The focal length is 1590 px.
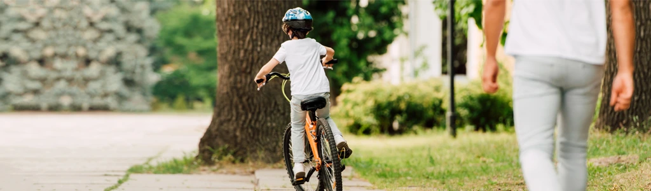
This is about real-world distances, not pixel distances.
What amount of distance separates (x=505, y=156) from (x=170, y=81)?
53335 mm

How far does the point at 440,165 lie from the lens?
666 inches

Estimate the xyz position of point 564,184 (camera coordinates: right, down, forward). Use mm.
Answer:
(1005, 372, 6691)

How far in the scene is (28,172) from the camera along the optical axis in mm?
15125

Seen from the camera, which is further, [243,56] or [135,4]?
[135,4]

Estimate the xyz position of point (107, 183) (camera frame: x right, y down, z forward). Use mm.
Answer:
(-1842, 745, 13484)

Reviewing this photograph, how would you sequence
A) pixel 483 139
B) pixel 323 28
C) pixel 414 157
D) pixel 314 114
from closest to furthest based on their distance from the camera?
pixel 314 114 → pixel 414 157 → pixel 483 139 → pixel 323 28

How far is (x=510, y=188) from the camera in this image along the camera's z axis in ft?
41.8

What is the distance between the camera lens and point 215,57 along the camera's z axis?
71562mm

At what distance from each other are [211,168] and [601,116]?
16.4ft

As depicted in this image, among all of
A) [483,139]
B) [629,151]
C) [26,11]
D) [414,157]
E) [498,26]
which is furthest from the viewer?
[26,11]

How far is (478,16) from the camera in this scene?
70.5ft

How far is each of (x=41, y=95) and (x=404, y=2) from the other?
16.1 m

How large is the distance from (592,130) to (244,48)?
501cm

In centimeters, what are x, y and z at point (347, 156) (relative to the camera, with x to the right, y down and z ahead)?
(14, 40, 1050)

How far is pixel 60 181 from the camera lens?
44.7ft

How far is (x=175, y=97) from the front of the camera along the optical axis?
71437mm

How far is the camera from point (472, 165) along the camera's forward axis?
16719 millimetres

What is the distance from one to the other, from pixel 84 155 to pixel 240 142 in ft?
12.9

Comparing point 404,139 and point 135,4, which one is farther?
point 135,4

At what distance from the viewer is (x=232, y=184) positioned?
13.6 m

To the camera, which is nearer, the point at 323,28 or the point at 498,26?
the point at 498,26

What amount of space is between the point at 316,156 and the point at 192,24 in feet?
202
